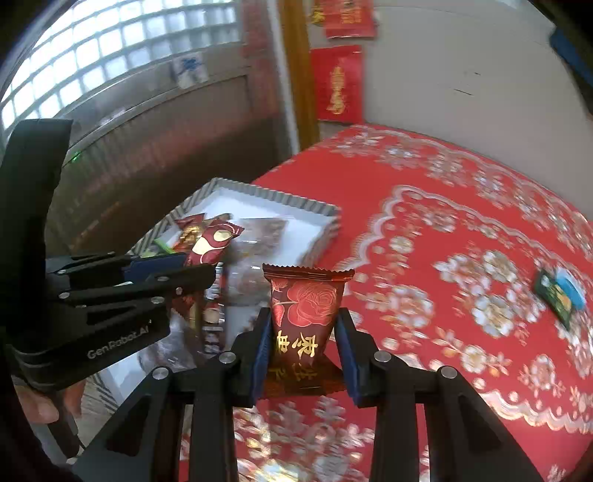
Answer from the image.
The red rose-printed candy packet near (305, 308) lies at a distance from the tray near (271, 195) of about twenty-two centimetres.
Of the spot at pixel (452, 325) and the tray near (271, 195), the shallower in depth is the spot at pixel (452, 325).
The spot at pixel (268, 365) lies at roughly nine centimetres from the camera.
